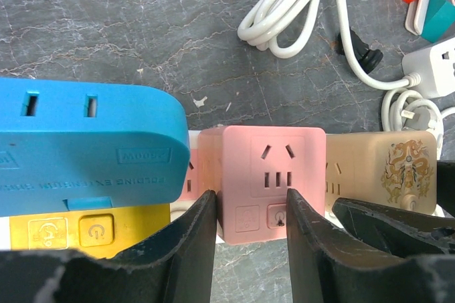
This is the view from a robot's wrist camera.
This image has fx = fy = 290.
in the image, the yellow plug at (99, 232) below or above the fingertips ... below
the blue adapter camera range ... 73 millimetres
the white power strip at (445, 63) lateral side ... right
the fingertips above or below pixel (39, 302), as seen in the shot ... above
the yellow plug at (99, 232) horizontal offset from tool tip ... left 62 millimetres
